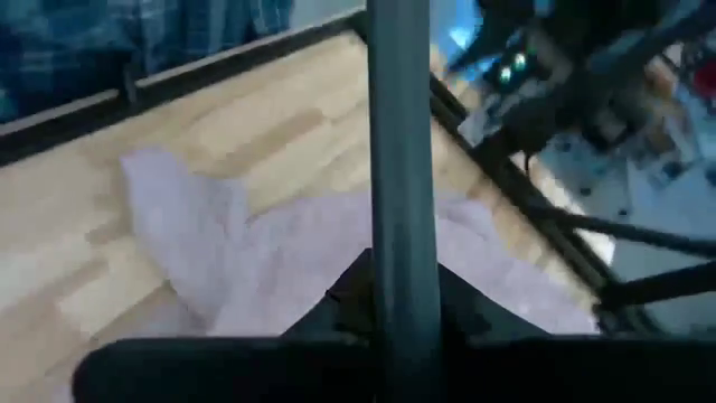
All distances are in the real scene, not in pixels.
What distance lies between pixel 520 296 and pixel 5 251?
2.230 feet

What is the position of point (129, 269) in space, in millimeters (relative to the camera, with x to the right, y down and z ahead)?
(-240, 67, 373)

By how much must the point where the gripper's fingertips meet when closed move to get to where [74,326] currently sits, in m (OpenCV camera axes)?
(-0.278, 0.094, 0.225)

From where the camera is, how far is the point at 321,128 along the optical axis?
576 mm

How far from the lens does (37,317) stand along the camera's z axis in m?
0.326

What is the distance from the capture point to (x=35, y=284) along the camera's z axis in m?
0.334

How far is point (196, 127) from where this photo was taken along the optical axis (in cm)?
47.3

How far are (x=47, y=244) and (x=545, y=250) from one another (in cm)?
77.0

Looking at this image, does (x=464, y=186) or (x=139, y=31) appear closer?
(x=139, y=31)

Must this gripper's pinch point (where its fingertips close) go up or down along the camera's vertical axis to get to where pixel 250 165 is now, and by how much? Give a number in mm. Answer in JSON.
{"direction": "up", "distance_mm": 73}

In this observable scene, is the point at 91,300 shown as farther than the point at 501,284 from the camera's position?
No

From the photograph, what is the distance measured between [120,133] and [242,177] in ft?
0.483

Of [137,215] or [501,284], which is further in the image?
[501,284]

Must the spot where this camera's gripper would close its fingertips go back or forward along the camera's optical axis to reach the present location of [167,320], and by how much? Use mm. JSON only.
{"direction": "forward", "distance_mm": 263}

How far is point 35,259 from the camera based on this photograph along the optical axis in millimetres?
342

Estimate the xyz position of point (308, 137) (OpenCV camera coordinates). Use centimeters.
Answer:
(-8.1, -10.4, 55.7)

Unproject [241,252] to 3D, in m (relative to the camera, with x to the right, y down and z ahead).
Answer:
(-0.144, 0.057, 0.436)

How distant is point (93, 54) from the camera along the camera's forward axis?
418mm

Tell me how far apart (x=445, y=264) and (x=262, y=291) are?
11.08 inches

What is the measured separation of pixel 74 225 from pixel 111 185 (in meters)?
0.055

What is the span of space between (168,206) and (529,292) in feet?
1.906

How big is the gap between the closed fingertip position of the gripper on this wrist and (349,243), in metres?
0.399

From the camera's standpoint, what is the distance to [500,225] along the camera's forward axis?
2.250ft

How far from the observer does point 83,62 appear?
415 mm

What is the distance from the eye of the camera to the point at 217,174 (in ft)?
1.505
